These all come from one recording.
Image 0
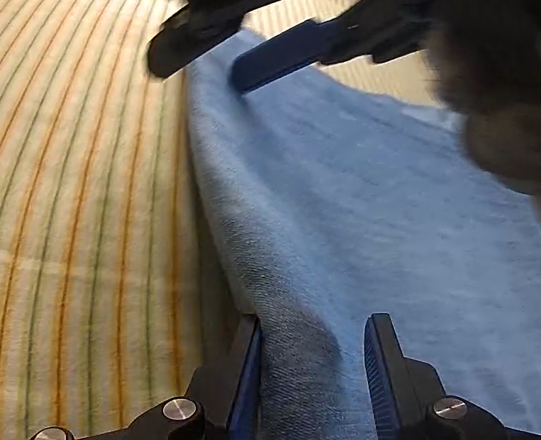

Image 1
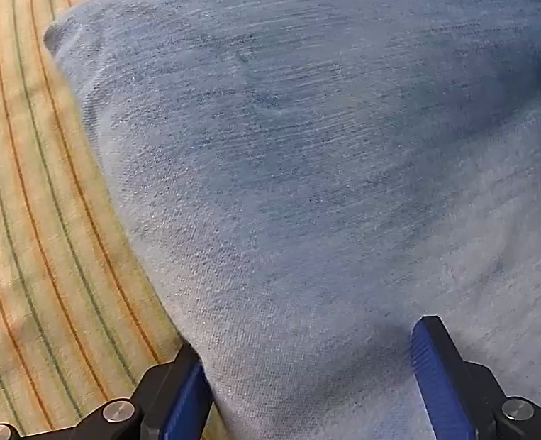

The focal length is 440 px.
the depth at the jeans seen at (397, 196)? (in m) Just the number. 0.138
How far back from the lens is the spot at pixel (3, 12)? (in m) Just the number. 0.173
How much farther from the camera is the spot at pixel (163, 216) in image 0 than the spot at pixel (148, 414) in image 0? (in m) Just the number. 0.087
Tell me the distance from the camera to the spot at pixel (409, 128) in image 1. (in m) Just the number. 0.141
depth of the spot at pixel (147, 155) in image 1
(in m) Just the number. 0.120
